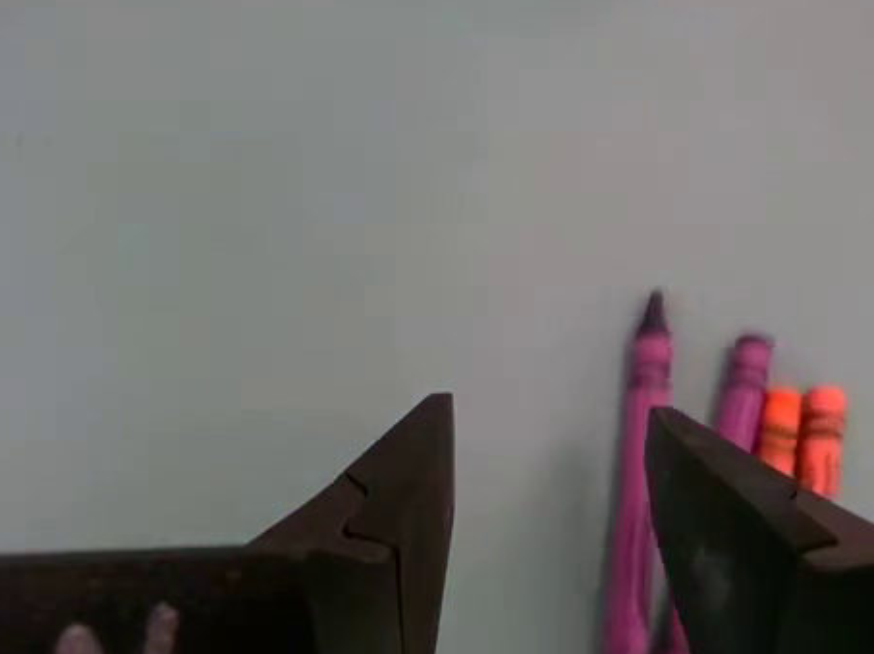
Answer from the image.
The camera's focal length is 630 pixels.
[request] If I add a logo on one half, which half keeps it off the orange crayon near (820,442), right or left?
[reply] Left.
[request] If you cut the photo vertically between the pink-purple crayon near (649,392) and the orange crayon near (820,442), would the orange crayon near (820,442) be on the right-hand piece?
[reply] Yes.
